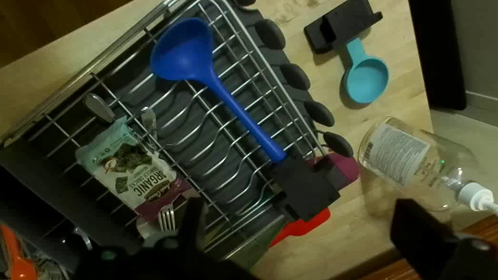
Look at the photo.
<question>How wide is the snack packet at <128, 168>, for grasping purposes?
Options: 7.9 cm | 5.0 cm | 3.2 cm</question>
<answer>7.9 cm</answer>
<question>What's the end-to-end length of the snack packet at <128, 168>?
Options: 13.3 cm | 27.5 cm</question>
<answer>13.3 cm</answer>
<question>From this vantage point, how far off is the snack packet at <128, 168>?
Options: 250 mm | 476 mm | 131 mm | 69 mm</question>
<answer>476 mm</answer>
